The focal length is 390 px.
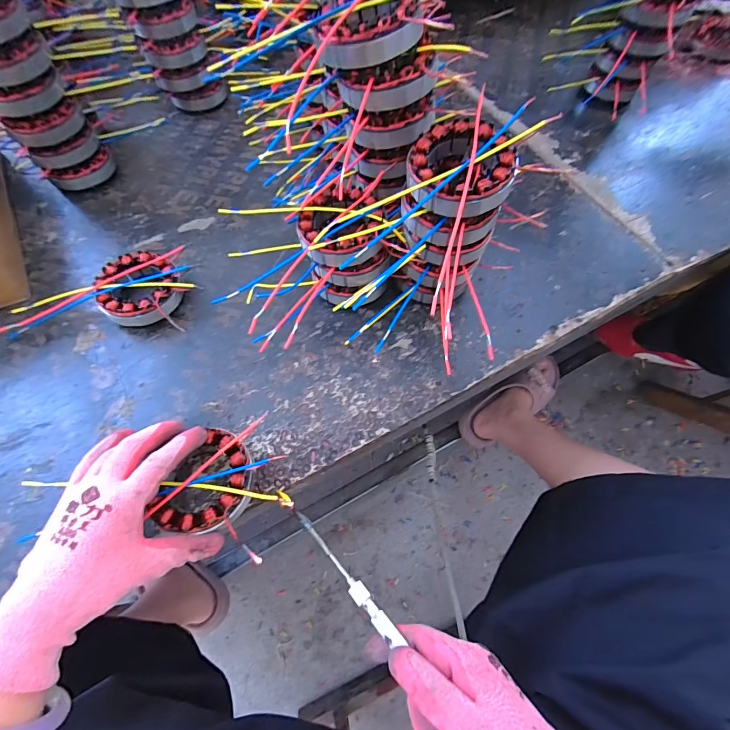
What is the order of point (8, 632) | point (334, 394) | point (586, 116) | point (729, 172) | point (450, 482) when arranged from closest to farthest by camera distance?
point (8, 632), point (334, 394), point (729, 172), point (586, 116), point (450, 482)

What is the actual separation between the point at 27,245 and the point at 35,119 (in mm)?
141

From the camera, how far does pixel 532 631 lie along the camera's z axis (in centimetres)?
40.5

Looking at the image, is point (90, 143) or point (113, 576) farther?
point (90, 143)

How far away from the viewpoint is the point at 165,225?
49.7cm

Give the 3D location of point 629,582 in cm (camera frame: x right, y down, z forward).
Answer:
(26.1, 21.4, 38.0)

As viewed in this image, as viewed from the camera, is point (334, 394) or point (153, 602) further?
point (153, 602)

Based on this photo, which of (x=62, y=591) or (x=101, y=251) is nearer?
(x=62, y=591)

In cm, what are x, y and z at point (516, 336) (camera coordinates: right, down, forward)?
(16.6, -3.1, 42.2)

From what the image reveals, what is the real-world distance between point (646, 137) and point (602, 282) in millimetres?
320

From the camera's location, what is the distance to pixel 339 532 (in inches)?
32.51

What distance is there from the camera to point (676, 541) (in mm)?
401

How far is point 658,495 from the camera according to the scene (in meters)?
0.437

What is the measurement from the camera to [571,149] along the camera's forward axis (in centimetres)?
56.8

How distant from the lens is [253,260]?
1.532 feet

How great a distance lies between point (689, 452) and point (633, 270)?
26.80 inches

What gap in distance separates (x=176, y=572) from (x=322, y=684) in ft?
1.210

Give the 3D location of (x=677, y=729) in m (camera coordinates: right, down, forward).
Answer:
(0.255, 0.296, 0.314)

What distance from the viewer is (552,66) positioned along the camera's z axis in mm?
688

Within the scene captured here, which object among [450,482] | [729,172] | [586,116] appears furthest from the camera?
[450,482]

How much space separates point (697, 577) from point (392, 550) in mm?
566

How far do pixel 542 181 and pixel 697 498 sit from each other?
428 mm

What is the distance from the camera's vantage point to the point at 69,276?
45.7 cm
